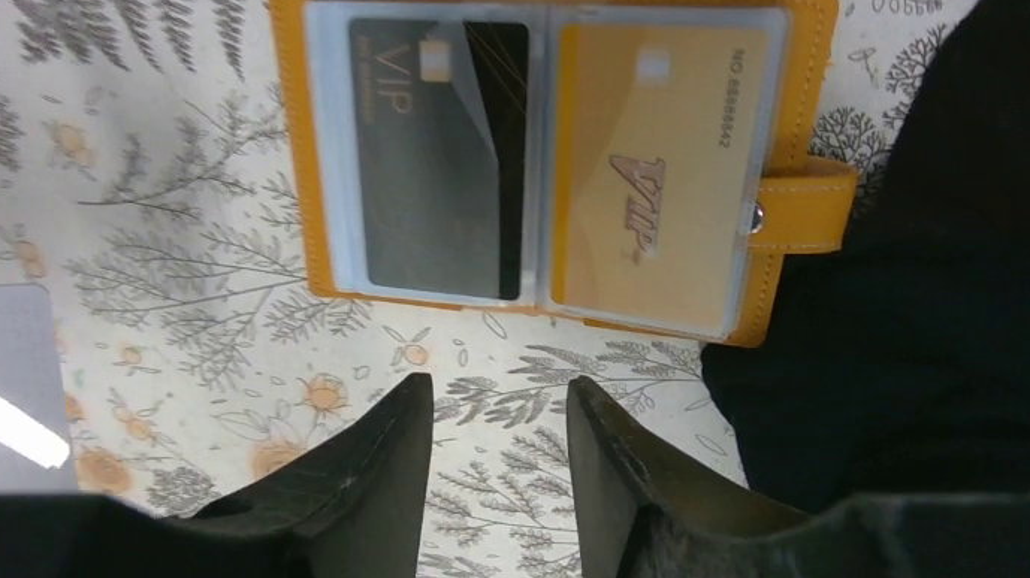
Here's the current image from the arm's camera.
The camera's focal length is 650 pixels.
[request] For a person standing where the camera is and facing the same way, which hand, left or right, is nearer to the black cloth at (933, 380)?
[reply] right
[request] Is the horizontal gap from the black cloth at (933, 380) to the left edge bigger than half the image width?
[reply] yes
